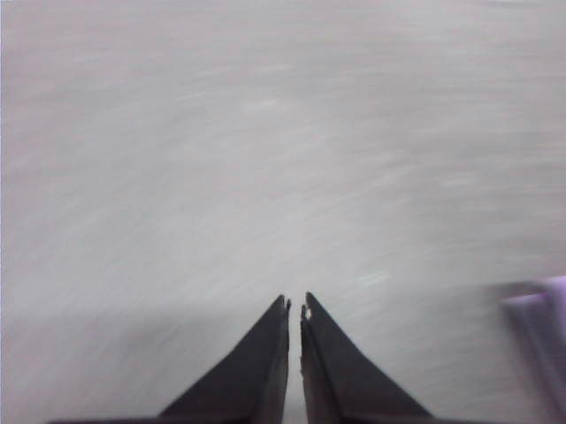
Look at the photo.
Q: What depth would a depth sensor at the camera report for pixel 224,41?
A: 53.1 cm
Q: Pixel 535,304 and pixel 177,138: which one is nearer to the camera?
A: pixel 535,304
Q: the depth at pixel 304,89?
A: 46.8 cm
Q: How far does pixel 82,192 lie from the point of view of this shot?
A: 35.0 cm
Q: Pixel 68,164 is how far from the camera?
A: 37.1 cm
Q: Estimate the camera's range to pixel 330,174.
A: 37.8 cm
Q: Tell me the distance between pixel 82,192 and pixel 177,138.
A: 10.1 cm
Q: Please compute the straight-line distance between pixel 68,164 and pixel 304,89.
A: 25.9 cm
